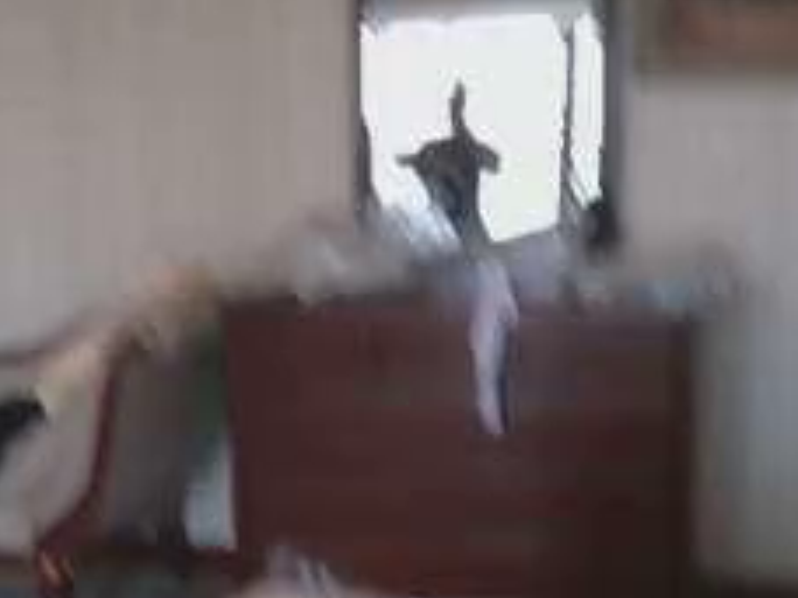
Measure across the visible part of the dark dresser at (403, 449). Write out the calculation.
True span: about 115.0 cm
Endpoints: (232, 439), (693, 466)
Apparent span = sqrt((693 - 232)^2 + (466 - 439)^2) = 462 px
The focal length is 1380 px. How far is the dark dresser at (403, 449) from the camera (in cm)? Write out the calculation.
Distance = focal length * true span / apparent span = 1380 * 115.0 / 462 = 343.5 cm
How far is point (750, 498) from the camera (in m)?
3.68
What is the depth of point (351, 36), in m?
3.73
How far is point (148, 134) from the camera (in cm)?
394.5
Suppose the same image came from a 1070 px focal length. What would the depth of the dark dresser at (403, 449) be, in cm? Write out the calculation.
Distance = focal length * true span / apparent span = 1070 * 115.0 / 462 = 266.3 cm
